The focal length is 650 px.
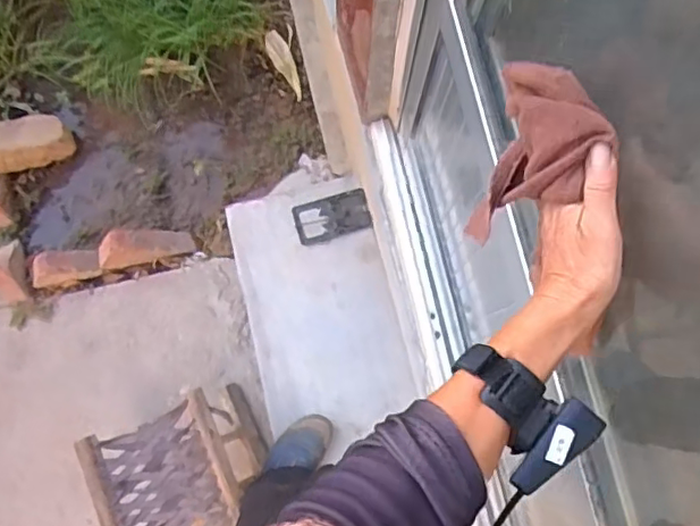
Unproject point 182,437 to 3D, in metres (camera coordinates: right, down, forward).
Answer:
(-0.304, 0.317, 1.173)

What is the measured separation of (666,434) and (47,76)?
1.588 meters

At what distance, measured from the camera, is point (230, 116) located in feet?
5.285

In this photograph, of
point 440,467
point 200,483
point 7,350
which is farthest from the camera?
point 7,350

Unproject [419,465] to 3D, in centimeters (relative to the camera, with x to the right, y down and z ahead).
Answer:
(4.0, 11.5, 36.7)

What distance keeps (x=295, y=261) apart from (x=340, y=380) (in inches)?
10.41

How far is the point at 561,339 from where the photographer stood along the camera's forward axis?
41.9cm

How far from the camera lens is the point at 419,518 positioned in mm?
359

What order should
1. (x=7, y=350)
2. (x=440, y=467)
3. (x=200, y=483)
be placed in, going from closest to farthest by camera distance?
(x=440, y=467) → (x=200, y=483) → (x=7, y=350)

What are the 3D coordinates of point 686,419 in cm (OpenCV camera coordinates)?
(64.7, 30.1, 123.5)

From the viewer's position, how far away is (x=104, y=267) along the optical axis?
1.501 metres

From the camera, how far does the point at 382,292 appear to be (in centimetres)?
135.8

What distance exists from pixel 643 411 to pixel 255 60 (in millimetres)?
1200

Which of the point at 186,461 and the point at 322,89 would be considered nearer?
the point at 186,461

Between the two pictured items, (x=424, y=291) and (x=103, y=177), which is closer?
(x=424, y=291)

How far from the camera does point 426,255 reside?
1.182 m

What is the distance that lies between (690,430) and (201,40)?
52.21 inches

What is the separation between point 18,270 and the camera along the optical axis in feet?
4.975

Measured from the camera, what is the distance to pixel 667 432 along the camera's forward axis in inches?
49.58

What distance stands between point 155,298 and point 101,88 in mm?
504

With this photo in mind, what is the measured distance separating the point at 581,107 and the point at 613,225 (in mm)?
80

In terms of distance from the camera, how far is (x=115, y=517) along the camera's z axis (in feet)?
3.726

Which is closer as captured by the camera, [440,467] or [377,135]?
[440,467]
